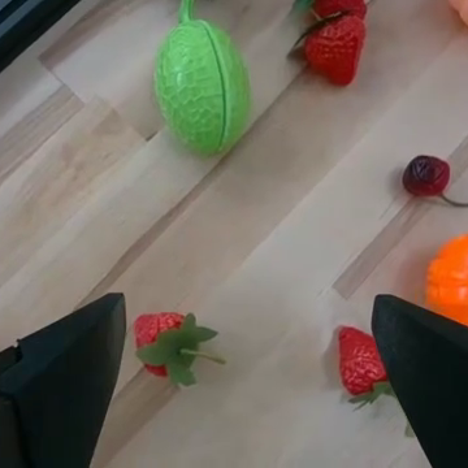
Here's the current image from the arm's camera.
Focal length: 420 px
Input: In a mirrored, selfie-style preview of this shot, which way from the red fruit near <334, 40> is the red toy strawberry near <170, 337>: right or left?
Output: right
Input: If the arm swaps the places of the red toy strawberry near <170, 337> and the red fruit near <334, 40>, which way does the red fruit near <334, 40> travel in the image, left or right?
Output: left
